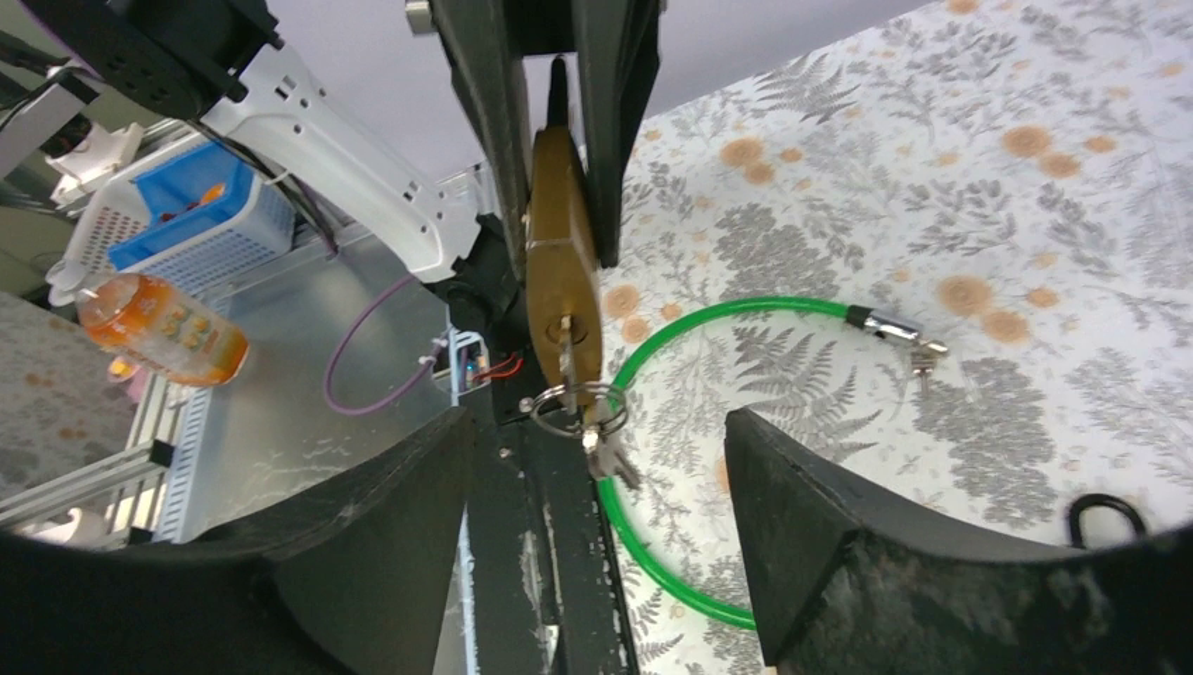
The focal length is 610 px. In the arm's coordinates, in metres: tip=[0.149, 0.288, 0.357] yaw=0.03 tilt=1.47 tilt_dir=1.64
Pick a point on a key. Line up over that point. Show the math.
Key: pixel (569, 359)
Going straight down, the gripper lands at: (599, 419)
Offset right in the picture ≈ -0.002 m
Offset up in the picture ≈ 0.009 m
Picture right, in the arm's axes = (cos(yaw), sin(yaw)) = (cos(0.03), sin(0.03)) = (1.000, 0.030)
Picture up, in the arm's axes = (-sin(yaw), cos(yaw)) = (-0.030, 1.000)
Move = offset right × picture right + offset up × picture up = -0.002 × (1.000, 0.030) + 0.009 × (-0.030, 1.000) = (-0.002, 0.009) m
Goal = tip + move = (0.149, 0.288) + (-0.002, 0.009) = (0.147, 0.297) m
Distance to move = √((-0.002)² + 0.009²) = 0.009 m
Lined up before the move (within 0.02 m)? 0.009 < 0.02, so yes
